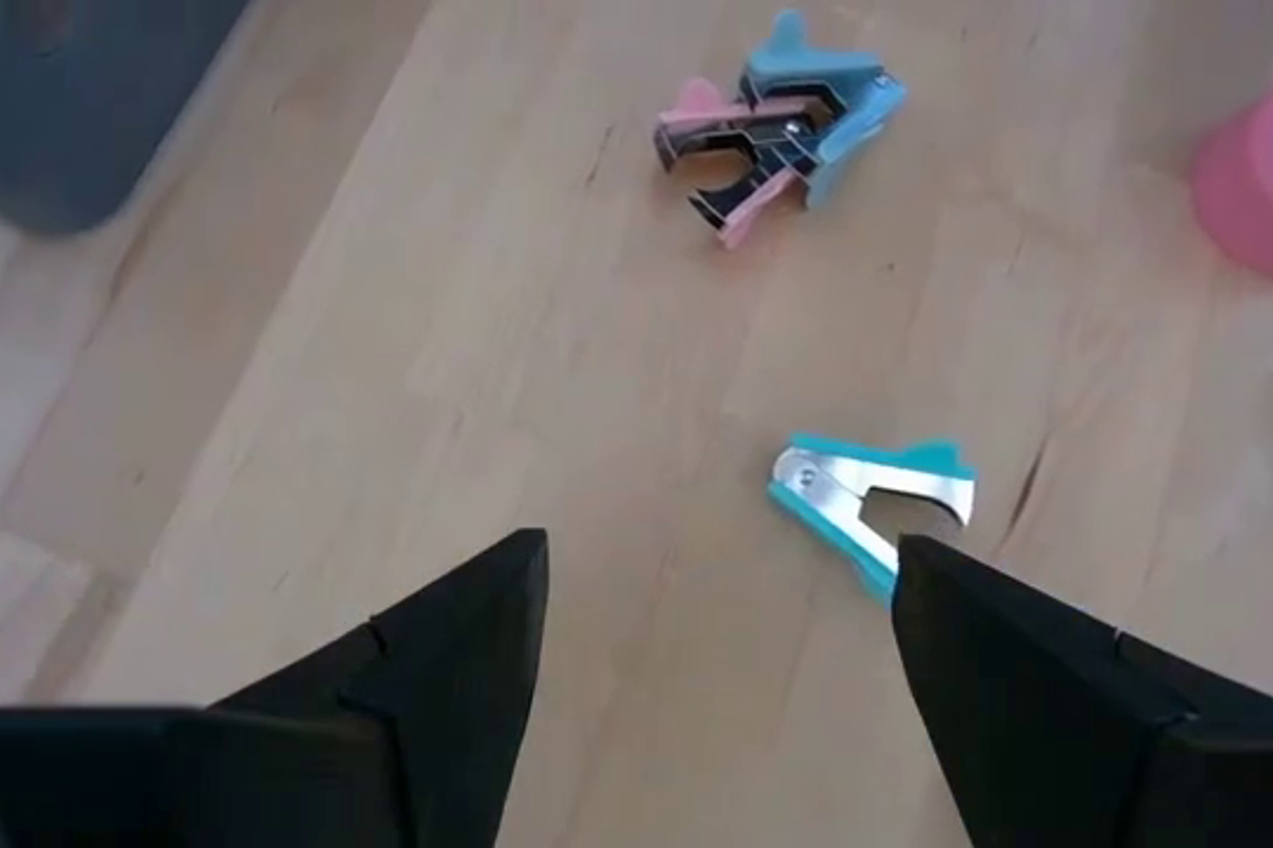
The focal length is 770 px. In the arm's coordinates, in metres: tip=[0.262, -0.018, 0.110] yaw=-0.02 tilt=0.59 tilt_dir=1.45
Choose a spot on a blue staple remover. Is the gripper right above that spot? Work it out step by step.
Blue staple remover: pixel (821, 479)
Where the gripper would land: (655, 591)
Gap right in the picture ≈ 0.046 m
Gap up in the picture ≈ 0.031 m
Picture right, in the arm's axes = (cos(yaw), sin(yaw)) = (cos(-0.02), sin(-0.02)) = (1.000, -0.020)
Picture up, in the arm's axes = (-sin(yaw), cos(yaw)) = (0.020, 1.000)
Move = gap right × picture right + gap up × picture up = 0.046 × (1.000, -0.020) + 0.031 × (0.020, 1.000) = (0.047, 0.030) m
Goal = tip + move = (0.262, -0.018) + (0.047, 0.030) = (0.309, 0.012) m
Length of the move = √(0.047² + 0.030²) = 0.056 m
Lined up (within 0.02 m)? 0.056 ≥ 0.02, so no
